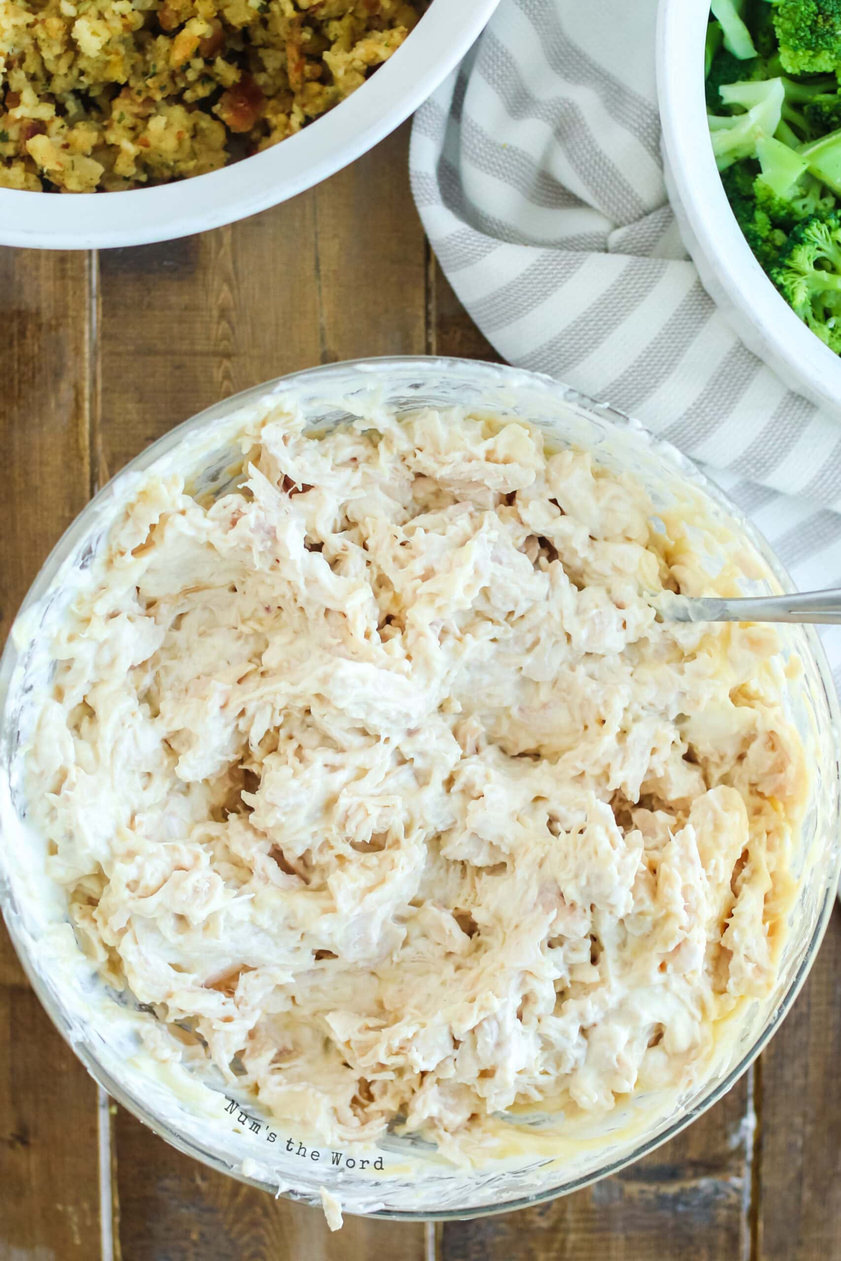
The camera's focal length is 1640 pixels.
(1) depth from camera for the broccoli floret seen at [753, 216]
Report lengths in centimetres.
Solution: about 45.2 cm
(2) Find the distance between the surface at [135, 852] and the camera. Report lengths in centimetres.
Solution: about 42.6 cm
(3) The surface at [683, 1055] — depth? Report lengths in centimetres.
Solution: about 43.5 cm
